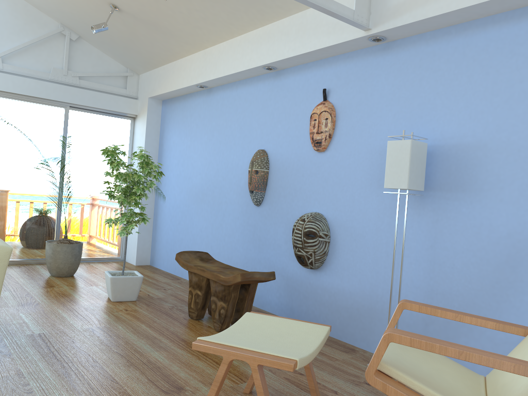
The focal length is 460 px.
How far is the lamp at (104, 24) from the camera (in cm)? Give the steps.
Endpoints: (117, 6), (93, 33)
Actual span: about 36.9 cm
Span in the image = sqrt((117 - 93)^2 + (33 - 6)^2) = 36 px
Depth = focal length * actual span / span in the image = 460 * 36.9 / 36 = 471.5 cm
